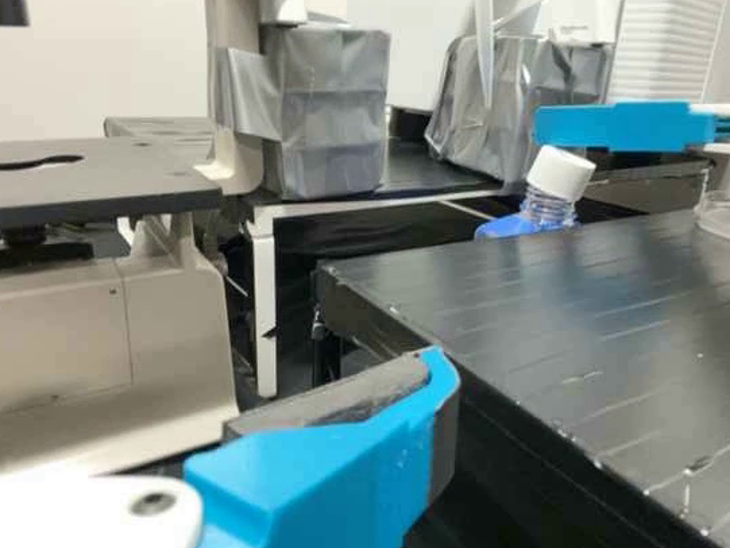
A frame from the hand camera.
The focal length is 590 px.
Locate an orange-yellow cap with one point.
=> I can't find the orange-yellow cap in this picture.
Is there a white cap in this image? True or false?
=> true
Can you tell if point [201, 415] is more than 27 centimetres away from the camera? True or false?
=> true
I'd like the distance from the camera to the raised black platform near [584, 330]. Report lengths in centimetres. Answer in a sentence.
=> From the lens, the raised black platform near [584, 330] is about 23.8 centimetres away.
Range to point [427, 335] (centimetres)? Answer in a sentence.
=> From where the picture was taken, point [427, 335] is about 23.0 centimetres away.
